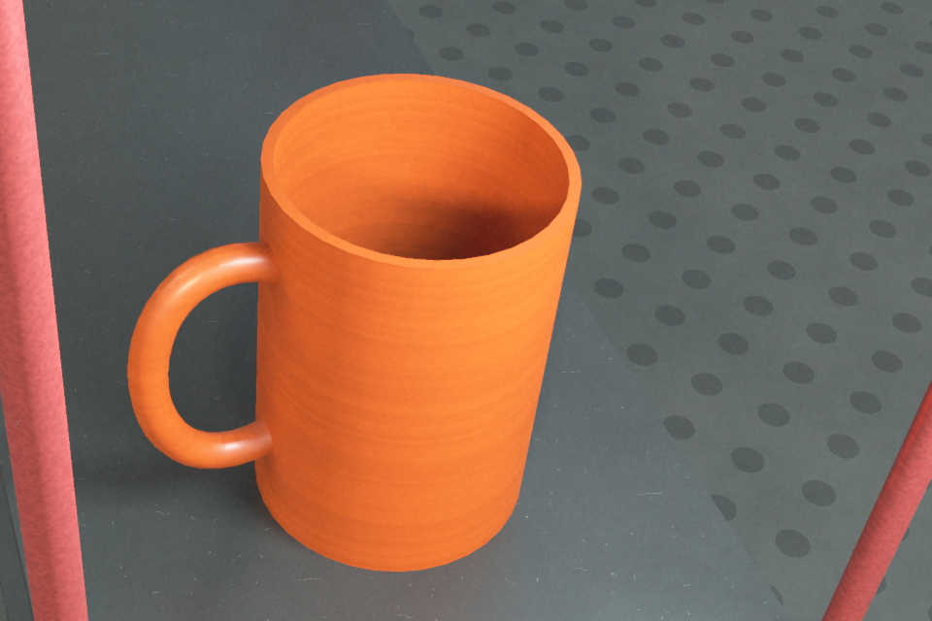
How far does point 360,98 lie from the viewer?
0.390 metres

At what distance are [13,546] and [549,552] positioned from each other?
1.333 ft

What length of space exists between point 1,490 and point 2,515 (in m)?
0.017

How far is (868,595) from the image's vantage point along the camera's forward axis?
374 mm

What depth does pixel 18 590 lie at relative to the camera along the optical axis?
0.718 meters

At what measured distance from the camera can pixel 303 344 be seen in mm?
364

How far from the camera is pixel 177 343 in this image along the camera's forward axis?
46.7 centimetres

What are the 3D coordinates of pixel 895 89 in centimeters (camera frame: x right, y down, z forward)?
(34.5, -17.7, 117.9)

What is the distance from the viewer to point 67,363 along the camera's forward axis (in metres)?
0.455

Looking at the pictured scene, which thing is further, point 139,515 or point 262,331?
point 139,515

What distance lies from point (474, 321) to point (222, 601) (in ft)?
0.367

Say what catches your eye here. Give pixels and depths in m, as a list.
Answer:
- mug (380, 338): 0.350 m

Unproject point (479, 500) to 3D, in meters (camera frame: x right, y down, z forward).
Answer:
(0.004, 0.052, 0.402)

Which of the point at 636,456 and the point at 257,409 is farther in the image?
the point at 636,456

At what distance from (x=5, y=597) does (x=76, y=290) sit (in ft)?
0.960

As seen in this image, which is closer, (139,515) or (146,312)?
(146,312)

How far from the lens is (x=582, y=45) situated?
1176 mm

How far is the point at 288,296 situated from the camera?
1.178 ft
